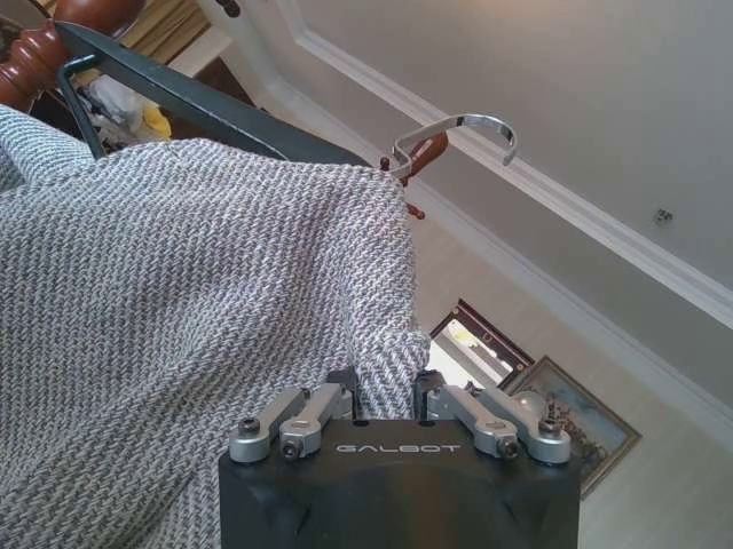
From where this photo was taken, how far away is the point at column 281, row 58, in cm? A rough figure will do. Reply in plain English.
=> In this image, the depth of the point at column 281, row 58 is roughly 472cm.
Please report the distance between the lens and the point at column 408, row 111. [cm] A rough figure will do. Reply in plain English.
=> Seen from the camera, the point at column 408, row 111 lies at a depth of 334cm.
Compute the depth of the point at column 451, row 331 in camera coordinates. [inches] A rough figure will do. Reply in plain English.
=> The point at column 451, row 331 lies at roughly 143in from the camera.
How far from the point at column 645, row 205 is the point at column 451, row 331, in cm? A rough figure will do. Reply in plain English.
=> The direct distance between the point at column 451, row 331 and the point at column 645, row 205 works out to 172cm.
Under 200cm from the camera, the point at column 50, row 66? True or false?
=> True.
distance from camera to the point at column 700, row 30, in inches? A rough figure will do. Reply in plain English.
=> The camera is separated from the point at column 700, row 30 by 59in.
